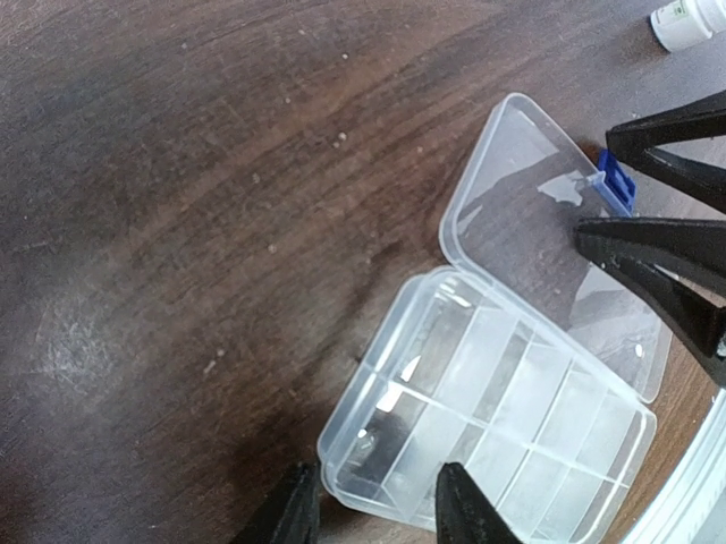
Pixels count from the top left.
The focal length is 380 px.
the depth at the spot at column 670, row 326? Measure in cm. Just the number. 10.1
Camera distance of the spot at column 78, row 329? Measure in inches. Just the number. 3.0
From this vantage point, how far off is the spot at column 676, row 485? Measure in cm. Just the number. 17.1
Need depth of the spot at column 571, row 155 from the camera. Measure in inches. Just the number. 4.9
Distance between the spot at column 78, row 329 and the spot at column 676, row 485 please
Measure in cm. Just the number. 31.2
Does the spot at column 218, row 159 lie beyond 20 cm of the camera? No.
